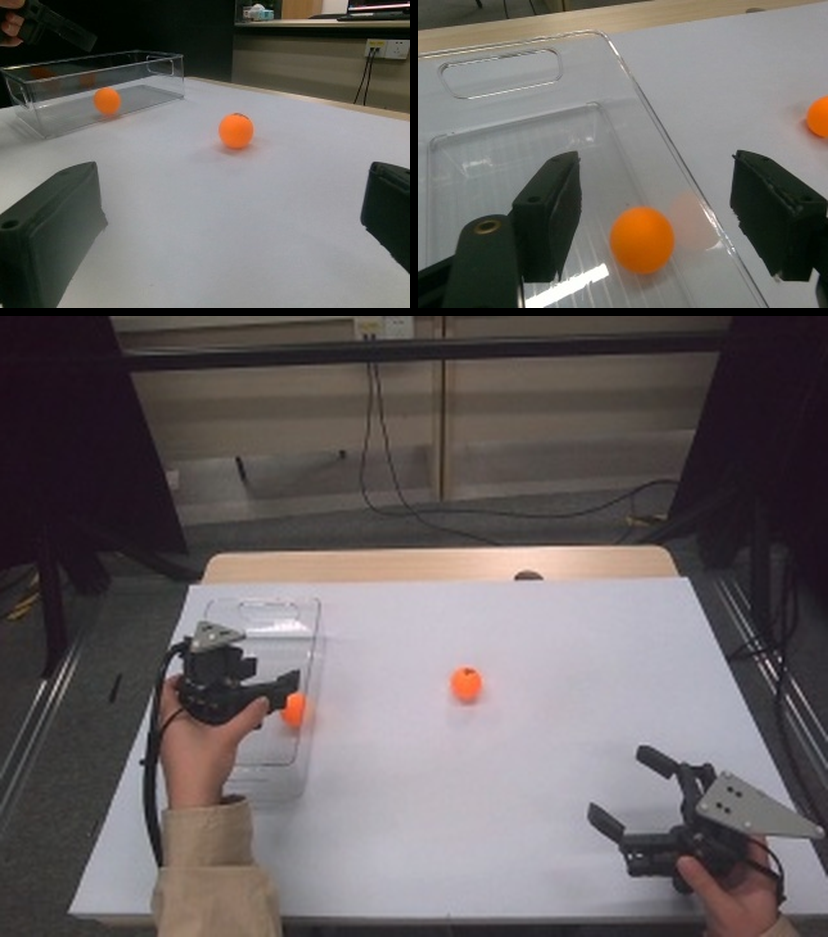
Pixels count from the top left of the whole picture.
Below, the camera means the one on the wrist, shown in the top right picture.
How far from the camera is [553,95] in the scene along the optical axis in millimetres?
279

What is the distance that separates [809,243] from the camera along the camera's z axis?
68mm

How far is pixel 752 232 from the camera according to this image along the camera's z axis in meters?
0.085

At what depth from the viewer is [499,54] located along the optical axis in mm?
197

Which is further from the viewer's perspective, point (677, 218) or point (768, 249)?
point (677, 218)

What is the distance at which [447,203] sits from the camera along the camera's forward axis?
0.690 feet

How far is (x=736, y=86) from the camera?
1.005ft

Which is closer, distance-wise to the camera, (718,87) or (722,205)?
(722,205)

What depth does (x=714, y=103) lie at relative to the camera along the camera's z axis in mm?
289

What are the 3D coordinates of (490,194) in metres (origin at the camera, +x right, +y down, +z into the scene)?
(-0.102, 0.031, 0.216)

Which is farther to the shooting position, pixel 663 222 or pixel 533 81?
pixel 533 81

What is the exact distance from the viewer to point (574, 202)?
90 mm

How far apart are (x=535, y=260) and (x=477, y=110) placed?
8.50 inches

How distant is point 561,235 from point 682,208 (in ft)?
0.510

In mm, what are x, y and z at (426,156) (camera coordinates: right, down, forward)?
(-161, 3, 230)

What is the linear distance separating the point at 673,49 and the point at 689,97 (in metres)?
0.081

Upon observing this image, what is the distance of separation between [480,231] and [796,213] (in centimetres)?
7.5

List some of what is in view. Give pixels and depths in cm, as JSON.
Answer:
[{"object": "bin", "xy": [549, 204], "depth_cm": 7.1}]
